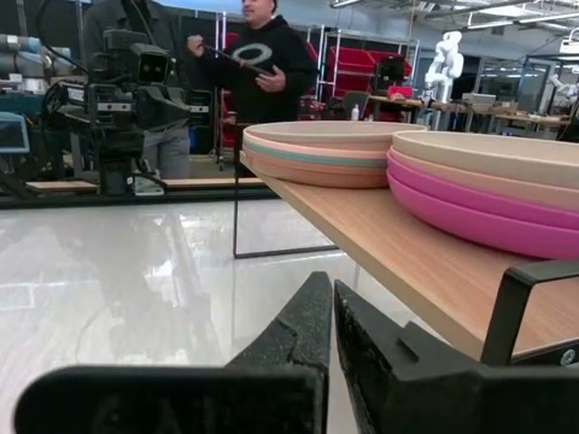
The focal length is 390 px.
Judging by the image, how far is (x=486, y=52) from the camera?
4891 millimetres

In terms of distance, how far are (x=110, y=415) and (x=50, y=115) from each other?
3.004 feet

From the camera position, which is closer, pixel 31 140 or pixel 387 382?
pixel 387 382

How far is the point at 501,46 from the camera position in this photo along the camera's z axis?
4.88 m

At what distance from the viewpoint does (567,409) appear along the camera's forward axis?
0.116 feet

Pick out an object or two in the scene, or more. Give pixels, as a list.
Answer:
- person (256, 60)

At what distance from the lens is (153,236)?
1.901 ft

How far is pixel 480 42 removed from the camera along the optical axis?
4.86 m

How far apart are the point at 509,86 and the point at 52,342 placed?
5.75m

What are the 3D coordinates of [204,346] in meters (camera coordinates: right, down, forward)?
(-0.078, 0.119, 0.356)

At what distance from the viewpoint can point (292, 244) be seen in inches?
23.42

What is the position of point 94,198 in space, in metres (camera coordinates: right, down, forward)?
(-0.341, -0.033, 0.678)

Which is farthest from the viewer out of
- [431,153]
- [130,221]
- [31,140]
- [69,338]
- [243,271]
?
[31,140]

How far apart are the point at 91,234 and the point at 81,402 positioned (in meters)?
0.60

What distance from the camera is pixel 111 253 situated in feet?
1.70

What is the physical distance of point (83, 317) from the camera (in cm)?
38.3

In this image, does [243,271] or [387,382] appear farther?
[243,271]

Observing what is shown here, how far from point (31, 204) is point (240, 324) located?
0.48m
